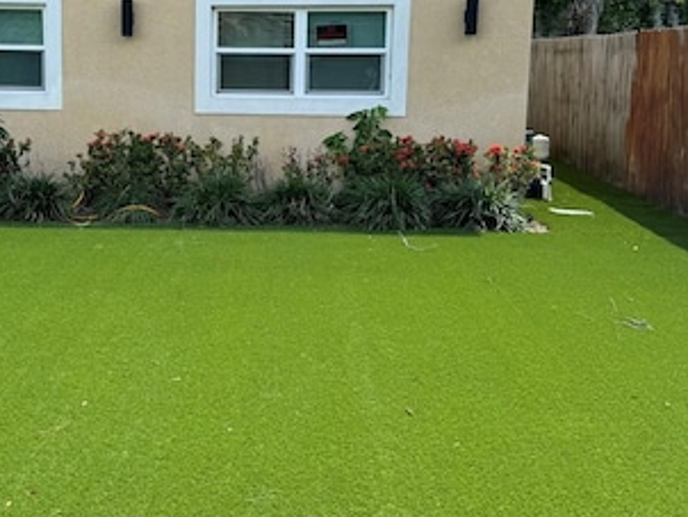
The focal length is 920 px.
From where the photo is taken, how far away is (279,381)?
4690mm

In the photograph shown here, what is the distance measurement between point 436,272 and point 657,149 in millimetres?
5013

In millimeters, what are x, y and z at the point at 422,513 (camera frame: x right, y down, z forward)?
(267, 908, 3420)

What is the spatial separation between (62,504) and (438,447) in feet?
5.18

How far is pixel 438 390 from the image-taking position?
15.4ft

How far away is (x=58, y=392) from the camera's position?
434cm

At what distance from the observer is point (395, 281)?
6.95 metres

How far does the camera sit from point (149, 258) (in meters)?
7.41

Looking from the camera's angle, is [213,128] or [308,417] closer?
[308,417]

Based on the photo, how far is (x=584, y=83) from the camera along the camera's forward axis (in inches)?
567

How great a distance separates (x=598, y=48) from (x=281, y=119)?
5787 mm

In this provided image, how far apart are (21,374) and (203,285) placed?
2.16 meters

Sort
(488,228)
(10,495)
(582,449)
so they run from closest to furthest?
(10,495), (582,449), (488,228)

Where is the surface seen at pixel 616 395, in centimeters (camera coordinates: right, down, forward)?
(129, 66, 477)

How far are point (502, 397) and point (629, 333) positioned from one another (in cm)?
156

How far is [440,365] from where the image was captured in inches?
199

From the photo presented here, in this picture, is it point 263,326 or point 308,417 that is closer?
point 308,417

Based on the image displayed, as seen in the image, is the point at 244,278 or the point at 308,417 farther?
the point at 244,278

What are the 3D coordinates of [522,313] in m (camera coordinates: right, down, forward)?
(1.12, 0.34, 6.20)

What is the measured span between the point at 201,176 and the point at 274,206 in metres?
0.88

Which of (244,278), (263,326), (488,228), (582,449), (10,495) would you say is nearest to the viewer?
(10,495)

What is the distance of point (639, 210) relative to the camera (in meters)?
10.7

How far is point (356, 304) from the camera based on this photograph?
20.5 feet
